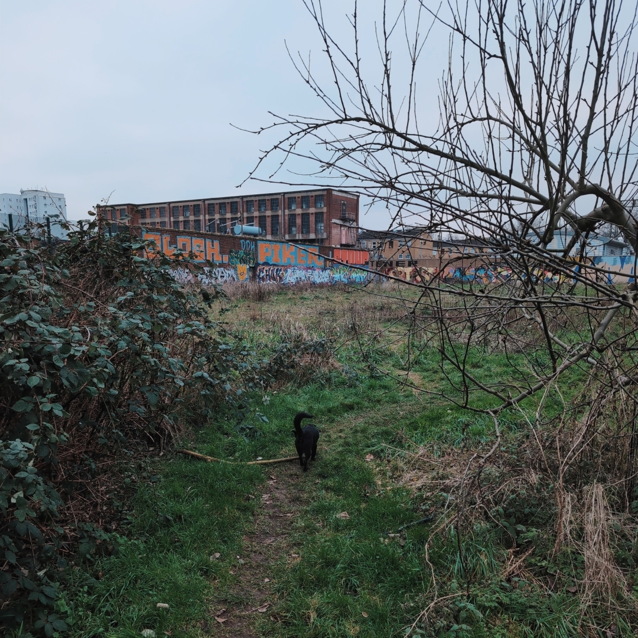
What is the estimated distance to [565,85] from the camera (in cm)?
258

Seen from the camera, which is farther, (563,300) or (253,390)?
(253,390)

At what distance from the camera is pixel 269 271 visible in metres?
26.8

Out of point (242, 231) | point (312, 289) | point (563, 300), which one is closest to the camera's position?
point (563, 300)

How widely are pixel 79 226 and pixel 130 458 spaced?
8.06 ft

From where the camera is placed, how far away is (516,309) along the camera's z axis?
13.2 feet

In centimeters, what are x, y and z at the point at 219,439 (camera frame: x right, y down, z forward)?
(-127, 154, 552)

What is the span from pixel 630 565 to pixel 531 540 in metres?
0.59

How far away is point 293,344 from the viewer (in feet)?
27.5

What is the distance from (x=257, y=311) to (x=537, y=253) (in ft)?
39.4

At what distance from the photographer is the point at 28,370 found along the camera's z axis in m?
2.26

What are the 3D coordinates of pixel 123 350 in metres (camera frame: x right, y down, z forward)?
(-1.55, 0.25, 3.42)

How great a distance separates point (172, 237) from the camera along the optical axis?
2230cm

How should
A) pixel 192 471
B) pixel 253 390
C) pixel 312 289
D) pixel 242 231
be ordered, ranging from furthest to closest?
1. pixel 242 231
2. pixel 312 289
3. pixel 253 390
4. pixel 192 471

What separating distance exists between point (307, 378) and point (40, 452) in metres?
5.79

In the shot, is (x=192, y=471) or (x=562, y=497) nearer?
(x=562, y=497)

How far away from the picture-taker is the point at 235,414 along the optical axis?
16.1 feet

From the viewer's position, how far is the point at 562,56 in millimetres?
2838

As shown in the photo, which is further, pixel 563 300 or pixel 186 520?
pixel 186 520

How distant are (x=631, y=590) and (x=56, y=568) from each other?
3.65 meters

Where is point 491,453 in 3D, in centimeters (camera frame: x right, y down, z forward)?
(92, 71, 229)

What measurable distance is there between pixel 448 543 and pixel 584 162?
2932mm

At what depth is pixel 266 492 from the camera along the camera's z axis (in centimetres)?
457
